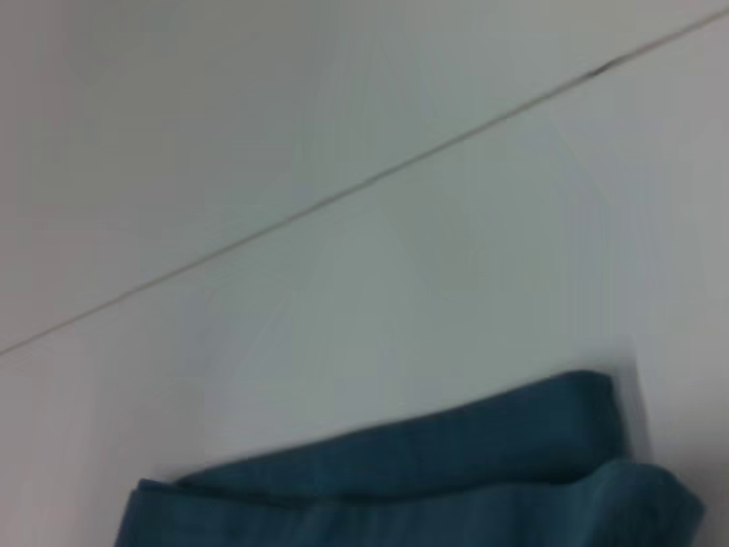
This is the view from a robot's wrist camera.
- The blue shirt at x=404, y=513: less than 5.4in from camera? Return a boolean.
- False
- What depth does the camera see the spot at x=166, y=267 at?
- 18.1in
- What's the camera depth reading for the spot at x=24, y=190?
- 24.8in
